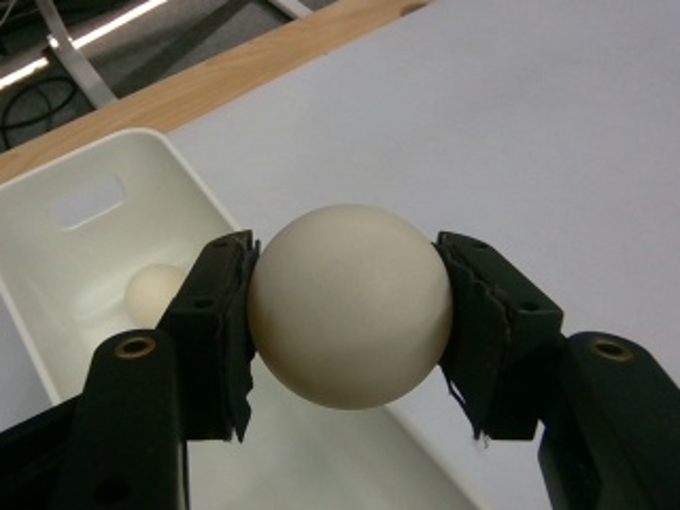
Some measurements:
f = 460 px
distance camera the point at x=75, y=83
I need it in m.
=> 1.432 m.
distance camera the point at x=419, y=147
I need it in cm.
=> 36.9 cm.
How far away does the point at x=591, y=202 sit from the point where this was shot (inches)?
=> 13.5 in.
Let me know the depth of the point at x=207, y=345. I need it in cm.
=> 7.3 cm.
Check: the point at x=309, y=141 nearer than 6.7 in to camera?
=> No.
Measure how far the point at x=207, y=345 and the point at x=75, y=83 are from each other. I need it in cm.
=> 169.9 cm.
